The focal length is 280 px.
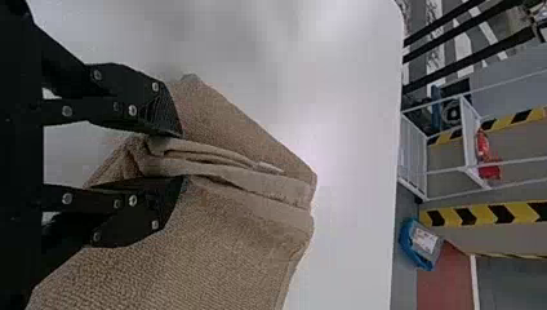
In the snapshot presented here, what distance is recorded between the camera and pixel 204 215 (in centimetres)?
22.5

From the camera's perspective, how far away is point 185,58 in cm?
27.6

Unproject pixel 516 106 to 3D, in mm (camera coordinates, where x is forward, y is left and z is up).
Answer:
(1837, -1582, 312)

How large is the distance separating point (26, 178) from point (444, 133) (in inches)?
97.94

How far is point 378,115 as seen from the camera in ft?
1.540

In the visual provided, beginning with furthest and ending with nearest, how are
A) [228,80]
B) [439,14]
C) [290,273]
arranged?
[439,14], [228,80], [290,273]

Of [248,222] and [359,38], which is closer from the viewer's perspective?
[248,222]

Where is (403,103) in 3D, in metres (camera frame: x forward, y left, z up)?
(2.251, -1.012, 0.401)

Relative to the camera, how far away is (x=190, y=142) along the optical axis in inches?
8.45

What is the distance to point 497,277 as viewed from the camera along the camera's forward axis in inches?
101.22

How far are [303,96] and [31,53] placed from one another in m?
0.301

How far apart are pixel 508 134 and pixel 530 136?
0.109 meters

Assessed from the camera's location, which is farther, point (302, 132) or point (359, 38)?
point (359, 38)

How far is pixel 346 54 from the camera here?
45.7 centimetres

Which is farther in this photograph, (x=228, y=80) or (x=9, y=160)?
(x=228, y=80)

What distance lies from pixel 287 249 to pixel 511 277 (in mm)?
3601

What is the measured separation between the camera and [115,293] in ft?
0.604

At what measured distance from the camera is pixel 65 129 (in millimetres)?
202

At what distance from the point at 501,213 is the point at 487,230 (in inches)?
8.67

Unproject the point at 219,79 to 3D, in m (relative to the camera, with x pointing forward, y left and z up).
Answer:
(0.295, 0.061, 0.078)

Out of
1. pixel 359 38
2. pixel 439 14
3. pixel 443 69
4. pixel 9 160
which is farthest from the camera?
pixel 439 14

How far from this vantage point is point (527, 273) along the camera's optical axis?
3050 mm

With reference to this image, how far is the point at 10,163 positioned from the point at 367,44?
0.527m
